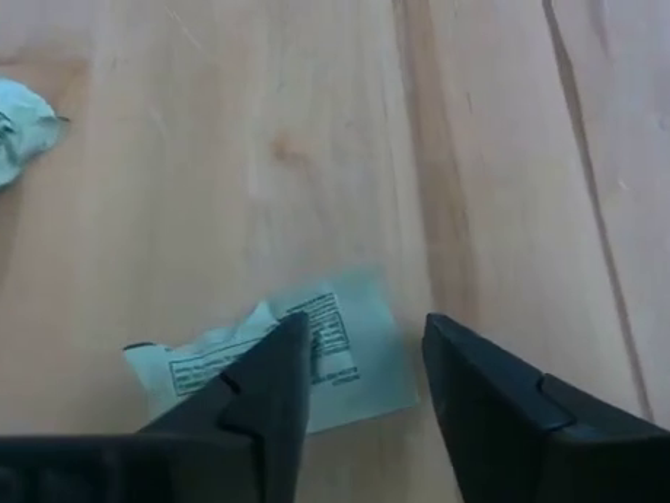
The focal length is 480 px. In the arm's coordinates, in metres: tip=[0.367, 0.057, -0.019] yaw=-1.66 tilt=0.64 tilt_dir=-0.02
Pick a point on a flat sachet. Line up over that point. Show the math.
Flat sachet: pixel (344, 350)
Where the gripper would land: (377, 339)
Offset right in the image ≈ -0.008 m
Offset up in the image ≈ -0.003 m
Image right, in the arm's axes = (cos(yaw), sin(yaw)) = (cos(-1.66), sin(-1.66)) = (-0.089, -0.996)
Image up, in the arm's axes = (-sin(yaw), cos(yaw)) = (0.996, -0.089)
Move = offset right * image right + offset up * image up = -0.008 * (-0.089, -0.996) + (-0.003) * (0.996, -0.089) = (-0.002, 0.008) m
Target = tip + move = (0.367, 0.057) + (-0.002, 0.008) = (0.365, 0.065) m
Length of the move = sqrt((-0.002)^2 + 0.008^2) = 0.008 m
Lined up before the move (within 0.02 m)? 0.008 < 0.02, so yes
